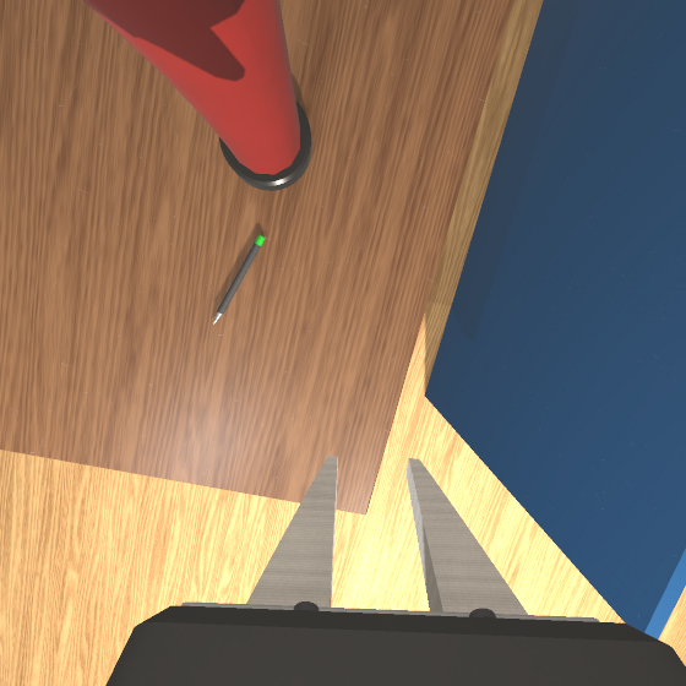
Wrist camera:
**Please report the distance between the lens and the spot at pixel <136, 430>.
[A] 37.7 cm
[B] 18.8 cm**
A

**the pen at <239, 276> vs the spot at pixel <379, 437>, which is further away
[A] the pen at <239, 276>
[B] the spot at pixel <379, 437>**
B

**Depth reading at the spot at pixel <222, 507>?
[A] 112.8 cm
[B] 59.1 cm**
A

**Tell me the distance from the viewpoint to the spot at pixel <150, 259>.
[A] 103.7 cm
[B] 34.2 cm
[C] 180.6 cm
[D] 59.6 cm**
B

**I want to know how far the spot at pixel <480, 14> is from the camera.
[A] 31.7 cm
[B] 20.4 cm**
A

